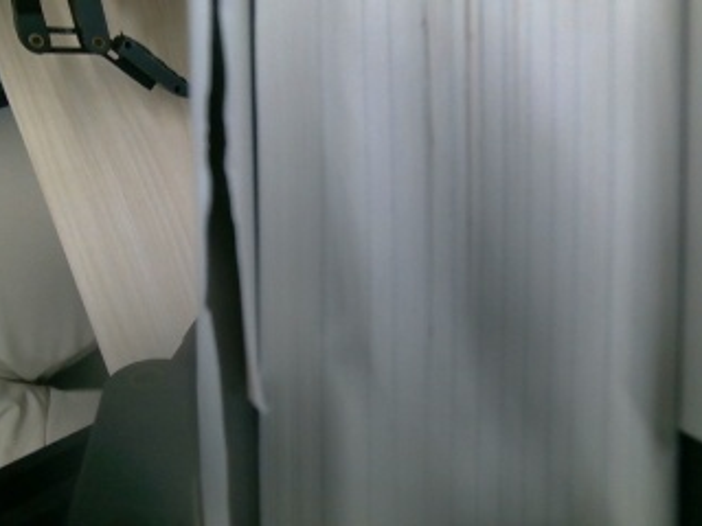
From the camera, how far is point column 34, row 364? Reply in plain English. Somewhere near 0.357 m.
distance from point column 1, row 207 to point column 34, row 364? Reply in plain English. approx 0.123 m
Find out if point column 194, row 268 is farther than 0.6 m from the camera No.
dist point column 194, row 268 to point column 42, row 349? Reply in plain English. About 0.191 m.
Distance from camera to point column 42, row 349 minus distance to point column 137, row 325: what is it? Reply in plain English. Looks like 0.106 m.
